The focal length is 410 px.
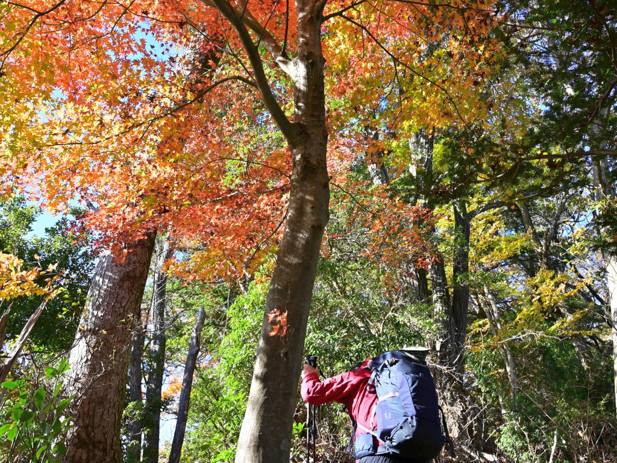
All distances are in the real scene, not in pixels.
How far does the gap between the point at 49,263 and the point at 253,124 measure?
629 centimetres

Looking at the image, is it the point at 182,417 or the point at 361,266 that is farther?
the point at 182,417

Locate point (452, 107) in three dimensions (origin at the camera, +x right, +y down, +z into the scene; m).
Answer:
(2.34, -2.01, 6.62)

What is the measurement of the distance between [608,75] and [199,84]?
495 cm

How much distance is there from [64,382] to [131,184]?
2.49 metres

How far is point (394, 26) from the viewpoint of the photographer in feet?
24.2

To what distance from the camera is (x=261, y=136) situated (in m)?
10.5

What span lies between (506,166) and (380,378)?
3090 mm

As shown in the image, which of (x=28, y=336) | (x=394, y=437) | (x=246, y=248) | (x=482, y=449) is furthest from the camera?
(x=482, y=449)

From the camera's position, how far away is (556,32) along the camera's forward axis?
4938 mm

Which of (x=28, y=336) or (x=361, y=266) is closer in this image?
(x=28, y=336)

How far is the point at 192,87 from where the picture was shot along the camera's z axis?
5.49 m

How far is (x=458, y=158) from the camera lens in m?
4.89

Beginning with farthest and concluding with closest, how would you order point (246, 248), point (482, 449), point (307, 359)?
point (482, 449) → point (246, 248) → point (307, 359)

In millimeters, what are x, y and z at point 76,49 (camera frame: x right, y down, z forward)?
(-3110, -2438, 5480)

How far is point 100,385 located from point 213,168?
3.01 m

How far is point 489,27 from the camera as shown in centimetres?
567

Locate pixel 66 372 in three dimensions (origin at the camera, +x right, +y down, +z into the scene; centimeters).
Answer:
(-257, 150, 434)

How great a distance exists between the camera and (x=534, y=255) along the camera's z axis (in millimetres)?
16422

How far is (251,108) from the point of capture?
31.5 ft

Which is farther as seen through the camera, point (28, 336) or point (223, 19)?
point (223, 19)

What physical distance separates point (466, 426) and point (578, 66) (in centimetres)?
479

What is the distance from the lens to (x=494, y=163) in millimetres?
4605
